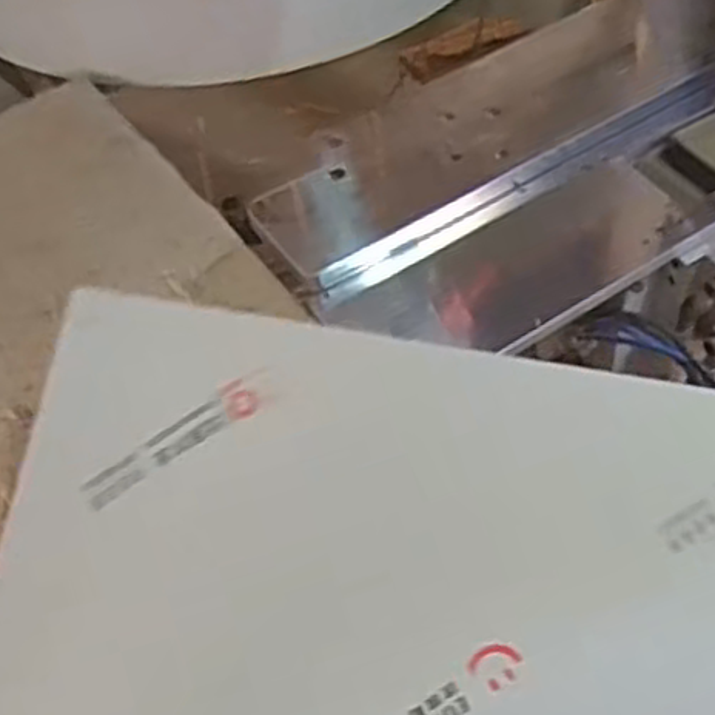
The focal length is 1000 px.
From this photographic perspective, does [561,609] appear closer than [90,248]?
Yes

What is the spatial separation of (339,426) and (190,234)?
32.7 centimetres

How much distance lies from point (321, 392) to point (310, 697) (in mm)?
168

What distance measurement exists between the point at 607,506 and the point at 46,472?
0.311m

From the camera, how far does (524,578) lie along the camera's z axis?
1.736 feet

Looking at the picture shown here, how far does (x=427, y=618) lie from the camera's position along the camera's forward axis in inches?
21.07

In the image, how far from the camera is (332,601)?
546mm

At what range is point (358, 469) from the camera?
55.9 cm

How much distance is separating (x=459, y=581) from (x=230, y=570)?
0.420 feet

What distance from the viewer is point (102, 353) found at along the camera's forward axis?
0.607 m

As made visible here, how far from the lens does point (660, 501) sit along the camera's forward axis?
53.0 cm

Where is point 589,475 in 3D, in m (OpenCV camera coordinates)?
(0.127, 0.065, 0.535)

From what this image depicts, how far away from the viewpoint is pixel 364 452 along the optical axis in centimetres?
55.9

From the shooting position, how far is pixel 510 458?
0.542m

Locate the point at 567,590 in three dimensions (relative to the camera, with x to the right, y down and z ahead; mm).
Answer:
(113, 126, 524)

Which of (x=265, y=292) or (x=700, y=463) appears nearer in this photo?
(x=700, y=463)

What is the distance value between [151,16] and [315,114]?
48.21 inches

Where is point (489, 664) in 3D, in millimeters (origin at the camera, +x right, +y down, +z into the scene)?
(71, 165, 524)

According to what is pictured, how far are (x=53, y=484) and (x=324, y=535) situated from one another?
0.503 feet

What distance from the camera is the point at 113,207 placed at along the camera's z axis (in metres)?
0.876
